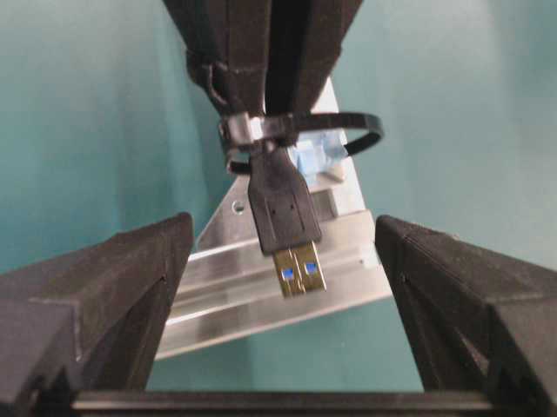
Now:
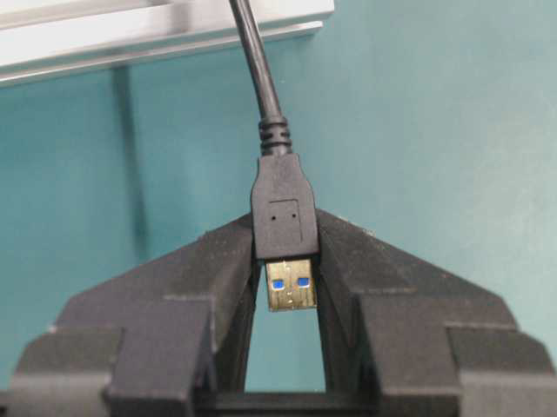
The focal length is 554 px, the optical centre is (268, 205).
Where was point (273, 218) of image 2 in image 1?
moved
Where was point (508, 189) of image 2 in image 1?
out of view
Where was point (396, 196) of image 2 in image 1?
out of view
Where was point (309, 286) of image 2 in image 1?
moved
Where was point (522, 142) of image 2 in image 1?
out of view
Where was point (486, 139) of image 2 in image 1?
out of view
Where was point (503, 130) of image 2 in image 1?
out of view
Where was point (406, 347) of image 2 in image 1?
on the gripper
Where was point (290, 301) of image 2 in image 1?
moved
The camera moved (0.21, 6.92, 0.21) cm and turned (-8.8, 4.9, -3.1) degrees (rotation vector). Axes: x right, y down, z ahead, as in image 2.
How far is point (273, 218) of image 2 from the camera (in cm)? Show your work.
In image 1: it moved, so can't triangulate
Estimated depth ≈ 11.9 cm
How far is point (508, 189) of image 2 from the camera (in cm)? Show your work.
In image 1: out of view, so can't triangulate
Estimated depth ≈ 22.9 cm
